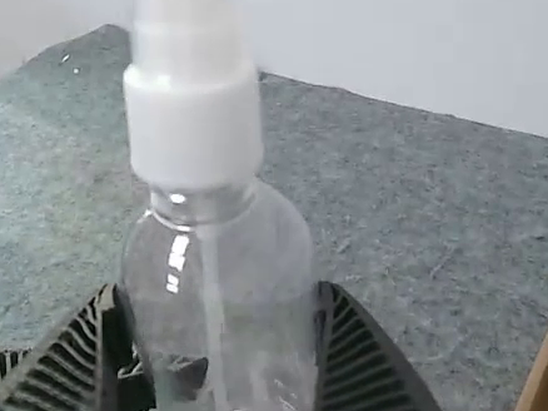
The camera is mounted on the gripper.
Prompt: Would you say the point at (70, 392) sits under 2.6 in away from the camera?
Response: no

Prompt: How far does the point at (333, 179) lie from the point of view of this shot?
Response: It's about 507 mm away.

